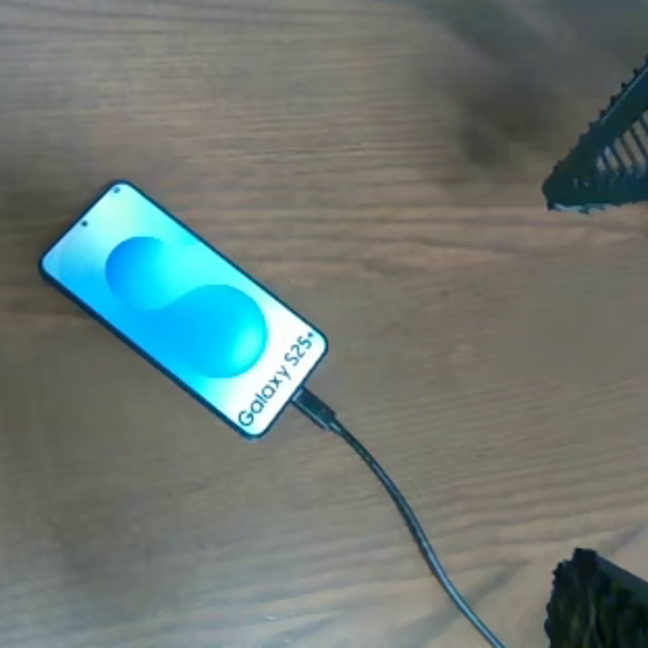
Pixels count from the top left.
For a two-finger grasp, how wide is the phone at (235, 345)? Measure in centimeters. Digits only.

7.3

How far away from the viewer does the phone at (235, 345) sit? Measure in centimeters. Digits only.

37.2

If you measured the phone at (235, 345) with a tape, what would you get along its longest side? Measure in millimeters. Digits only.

155

